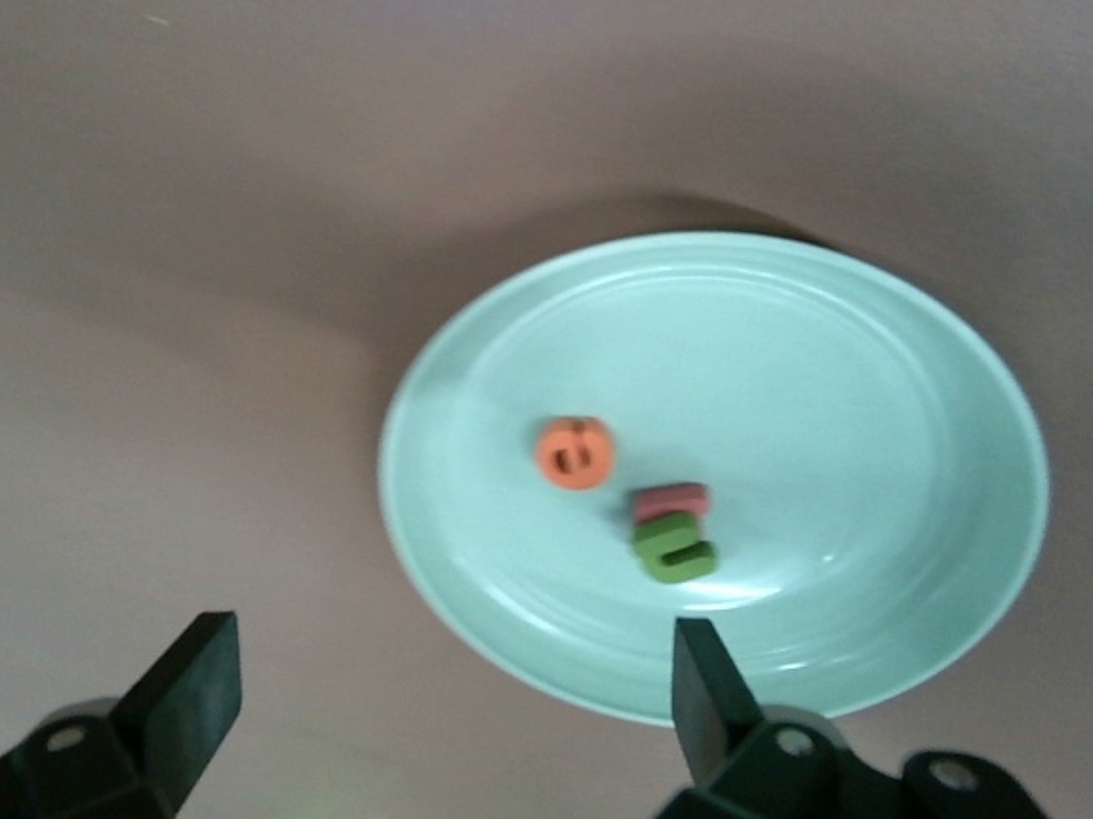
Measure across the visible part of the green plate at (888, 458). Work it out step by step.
True size ≈ 19.3 cm
Opposite edges: (381, 492), (1045, 461)
Size in pixels = sqrt((1045 - 381)^2 + (492 - 461)^2) = 665 px
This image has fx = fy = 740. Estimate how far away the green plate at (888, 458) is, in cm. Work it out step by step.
Depth = focal length * true size / size in pixels = 740 * 19.3 / 665 = 21.5 cm
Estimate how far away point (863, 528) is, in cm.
24.1
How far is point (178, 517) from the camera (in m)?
0.311
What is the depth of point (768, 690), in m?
0.271
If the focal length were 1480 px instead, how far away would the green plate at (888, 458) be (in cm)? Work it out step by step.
Depth = focal length * true size / size in pixels = 1480 * 19.3 / 665 = 43.0 cm
